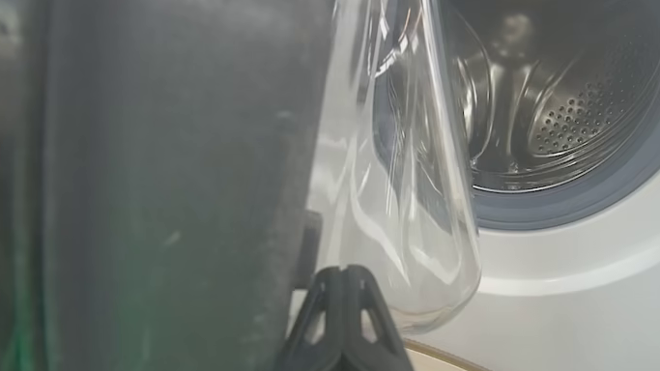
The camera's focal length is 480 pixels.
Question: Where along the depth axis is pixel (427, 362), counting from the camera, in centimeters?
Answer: 55.2 cm

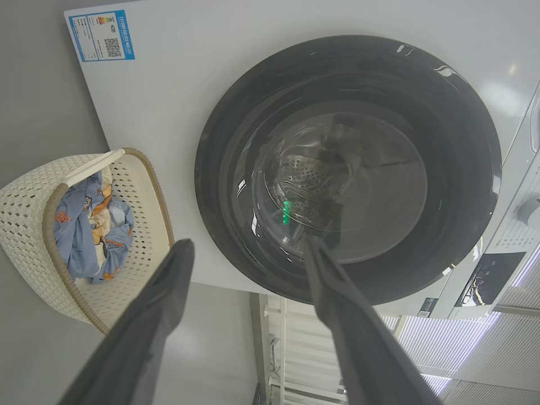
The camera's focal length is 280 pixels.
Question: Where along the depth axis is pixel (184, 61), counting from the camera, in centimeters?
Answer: 38.6 cm

